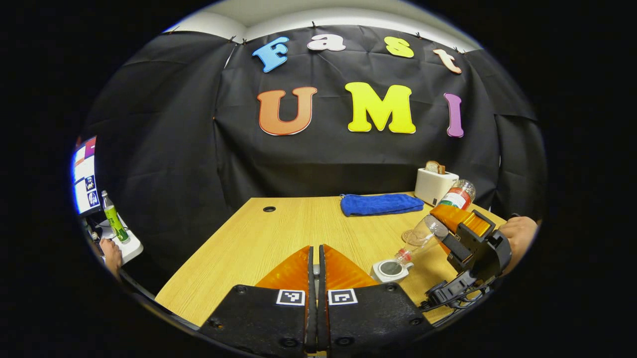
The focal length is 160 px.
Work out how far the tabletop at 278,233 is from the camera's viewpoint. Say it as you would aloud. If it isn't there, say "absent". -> Forty-five centimetres.
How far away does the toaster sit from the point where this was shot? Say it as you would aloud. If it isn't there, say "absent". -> Fifty-three centimetres.
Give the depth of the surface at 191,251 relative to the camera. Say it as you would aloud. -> Fifty-five centimetres.
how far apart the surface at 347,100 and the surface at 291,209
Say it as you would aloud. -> Sixty-two centimetres.
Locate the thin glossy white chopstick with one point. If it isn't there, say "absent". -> absent
